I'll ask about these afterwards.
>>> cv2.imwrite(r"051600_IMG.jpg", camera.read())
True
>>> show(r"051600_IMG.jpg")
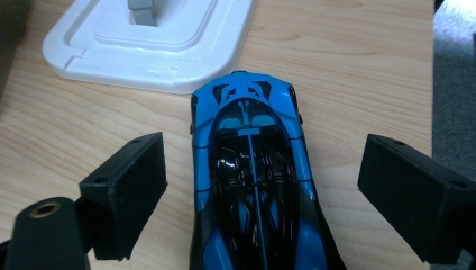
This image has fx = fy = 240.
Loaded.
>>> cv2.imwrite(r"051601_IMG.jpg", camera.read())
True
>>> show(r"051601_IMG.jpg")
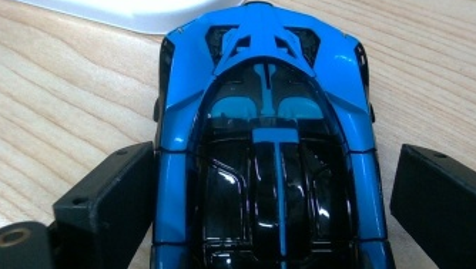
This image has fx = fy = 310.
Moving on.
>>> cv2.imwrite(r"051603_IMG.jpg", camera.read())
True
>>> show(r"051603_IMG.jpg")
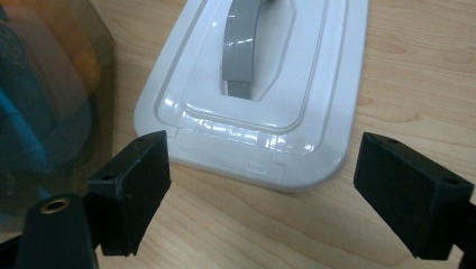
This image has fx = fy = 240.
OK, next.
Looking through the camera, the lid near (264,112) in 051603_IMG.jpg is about 187 millimeters away.
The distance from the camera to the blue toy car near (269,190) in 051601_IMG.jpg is 71 millimeters.
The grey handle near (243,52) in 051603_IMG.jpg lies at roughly 178 millimeters from the camera.
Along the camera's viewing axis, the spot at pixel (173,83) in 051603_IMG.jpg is 210 millimeters out.
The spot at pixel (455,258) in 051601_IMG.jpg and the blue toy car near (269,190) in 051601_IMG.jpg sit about 43 millimeters from each other.
